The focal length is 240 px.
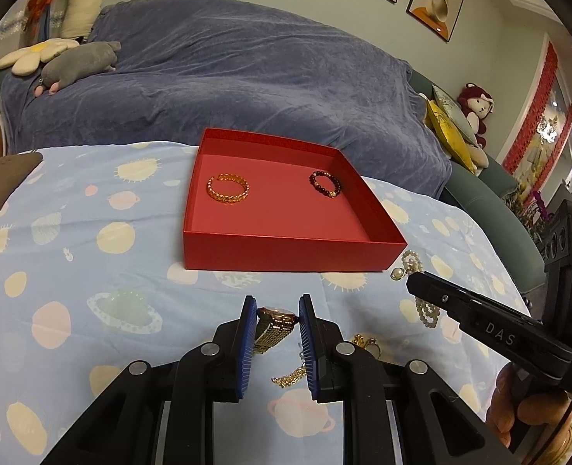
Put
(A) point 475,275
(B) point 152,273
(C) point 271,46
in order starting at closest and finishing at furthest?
(B) point 152,273
(A) point 475,275
(C) point 271,46

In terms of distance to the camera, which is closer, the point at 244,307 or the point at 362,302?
the point at 244,307

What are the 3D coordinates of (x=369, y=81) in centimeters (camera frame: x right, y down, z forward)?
(49.2, -88.8, 115.0)

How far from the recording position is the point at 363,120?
3.074ft

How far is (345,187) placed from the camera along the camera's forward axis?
39.0cm

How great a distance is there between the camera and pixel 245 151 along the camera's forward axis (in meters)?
0.384

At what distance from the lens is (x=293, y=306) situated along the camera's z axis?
0.713 feet

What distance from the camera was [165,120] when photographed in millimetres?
666

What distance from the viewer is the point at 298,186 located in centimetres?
37.3

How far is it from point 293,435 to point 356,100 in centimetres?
132.6

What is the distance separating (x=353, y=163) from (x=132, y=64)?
117.3 cm

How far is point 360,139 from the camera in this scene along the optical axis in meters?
0.874

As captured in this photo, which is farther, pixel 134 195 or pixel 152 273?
pixel 134 195

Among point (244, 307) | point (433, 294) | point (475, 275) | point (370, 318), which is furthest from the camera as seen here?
point (475, 275)

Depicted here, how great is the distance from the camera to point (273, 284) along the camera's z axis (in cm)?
22.9

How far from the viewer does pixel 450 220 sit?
0.499m

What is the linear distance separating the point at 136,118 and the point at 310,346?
0.862m

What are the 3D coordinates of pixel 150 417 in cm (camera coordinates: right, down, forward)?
(-4.1, 5.5, 4.7)

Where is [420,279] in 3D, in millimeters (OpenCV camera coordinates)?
(104, 35, 163)

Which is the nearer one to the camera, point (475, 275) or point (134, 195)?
point (134, 195)

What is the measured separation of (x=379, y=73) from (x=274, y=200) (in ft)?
4.623

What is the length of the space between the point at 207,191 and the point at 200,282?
0.140m

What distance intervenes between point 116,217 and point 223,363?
23.4 cm
